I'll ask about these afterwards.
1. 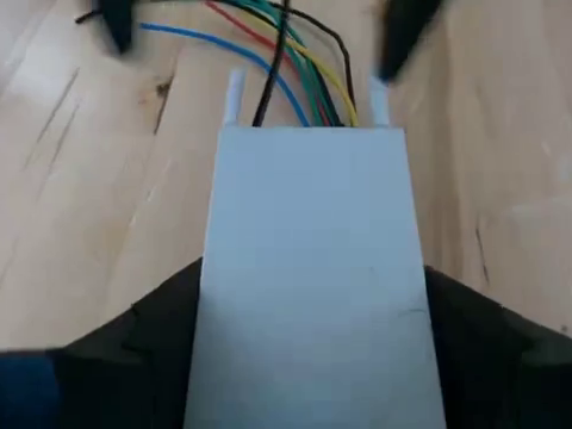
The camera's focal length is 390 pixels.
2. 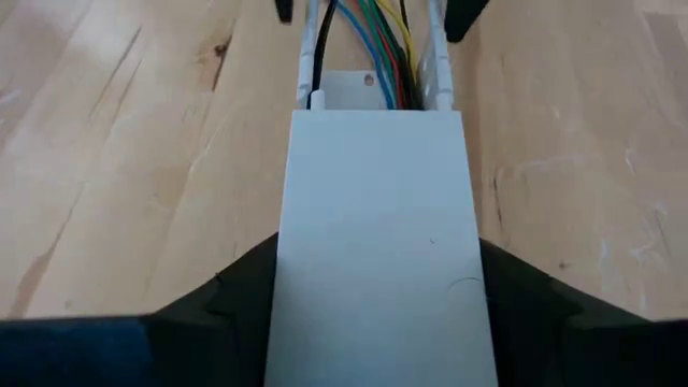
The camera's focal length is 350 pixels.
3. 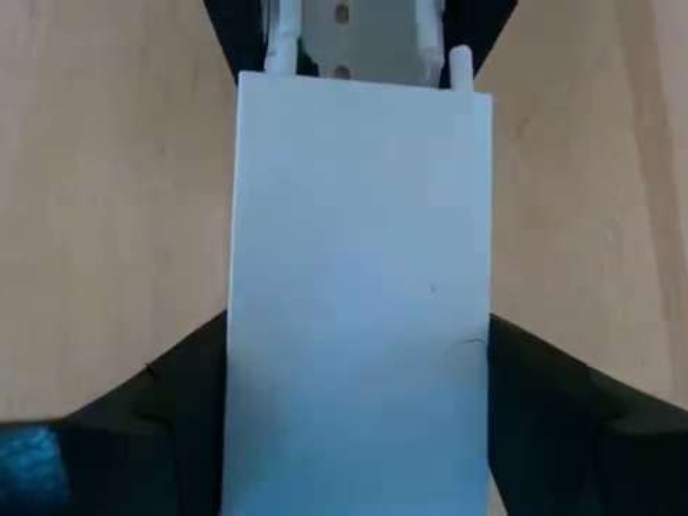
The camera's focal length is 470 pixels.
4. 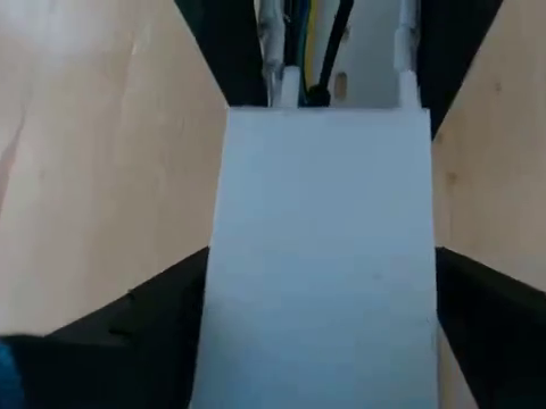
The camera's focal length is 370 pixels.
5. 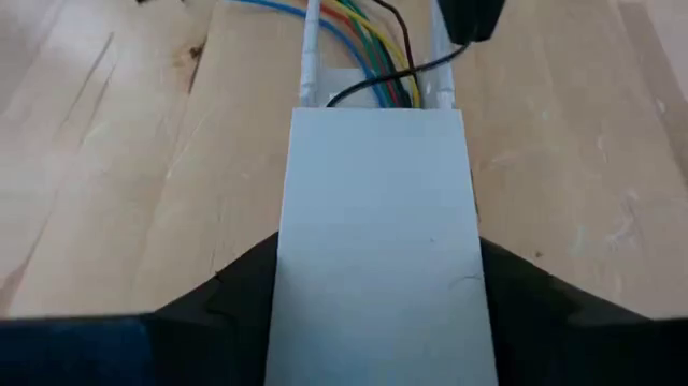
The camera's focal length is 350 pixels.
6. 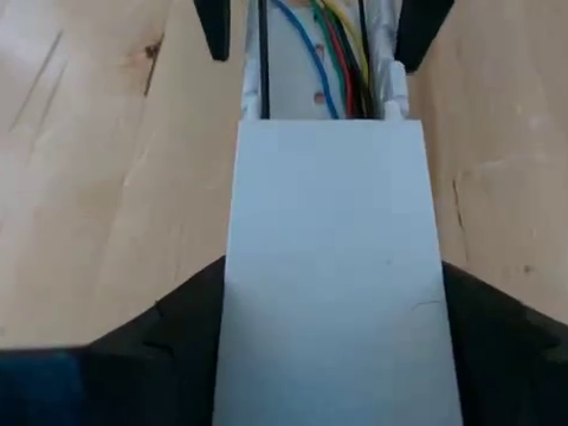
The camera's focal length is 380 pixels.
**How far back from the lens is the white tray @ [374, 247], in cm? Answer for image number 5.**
Estimated at 8.9 cm.

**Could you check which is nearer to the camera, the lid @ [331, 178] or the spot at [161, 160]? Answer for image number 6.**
The lid @ [331, 178] is in front.

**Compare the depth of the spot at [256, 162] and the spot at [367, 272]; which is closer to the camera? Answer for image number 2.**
Looks like the spot at [367, 272].

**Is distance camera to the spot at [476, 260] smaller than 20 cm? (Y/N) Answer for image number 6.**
Y.

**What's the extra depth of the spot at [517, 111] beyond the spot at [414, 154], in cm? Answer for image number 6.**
I'd say 6.7 cm.

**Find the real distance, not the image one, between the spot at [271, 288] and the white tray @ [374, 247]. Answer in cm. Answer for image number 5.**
Approximately 2.8 cm.

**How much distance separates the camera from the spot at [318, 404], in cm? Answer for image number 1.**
Its depth is about 7.6 cm.

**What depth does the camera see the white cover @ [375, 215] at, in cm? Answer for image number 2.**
It's roughly 9.1 cm from the lens.

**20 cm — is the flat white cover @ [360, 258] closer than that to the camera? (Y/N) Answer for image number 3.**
Y.

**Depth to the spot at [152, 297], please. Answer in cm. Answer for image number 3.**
Around 12.9 cm.

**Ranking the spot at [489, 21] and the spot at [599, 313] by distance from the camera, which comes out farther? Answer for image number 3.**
The spot at [599, 313] is the more distant one.

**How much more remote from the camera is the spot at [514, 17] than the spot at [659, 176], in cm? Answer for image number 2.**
Approximately 4.1 cm.

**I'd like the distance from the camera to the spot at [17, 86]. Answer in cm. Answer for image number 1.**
Estimated at 19.0 cm.

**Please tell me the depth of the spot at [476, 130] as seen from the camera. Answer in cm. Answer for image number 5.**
Its depth is about 15.7 cm.

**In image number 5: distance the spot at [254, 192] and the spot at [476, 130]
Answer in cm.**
Roughly 10.2 cm.

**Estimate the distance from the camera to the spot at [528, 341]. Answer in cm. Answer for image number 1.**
Depth: 6.5 cm.

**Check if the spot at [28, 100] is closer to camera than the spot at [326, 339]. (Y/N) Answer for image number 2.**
N.

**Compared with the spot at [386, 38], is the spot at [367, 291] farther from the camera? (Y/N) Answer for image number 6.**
N.

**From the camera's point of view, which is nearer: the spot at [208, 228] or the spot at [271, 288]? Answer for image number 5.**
the spot at [271, 288]

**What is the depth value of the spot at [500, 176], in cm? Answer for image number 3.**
The camera is 15.1 cm from the spot at [500, 176].

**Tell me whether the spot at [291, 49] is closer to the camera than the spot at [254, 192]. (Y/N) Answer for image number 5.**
N.

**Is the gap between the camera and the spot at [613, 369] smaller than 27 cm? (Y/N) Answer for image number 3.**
Y.

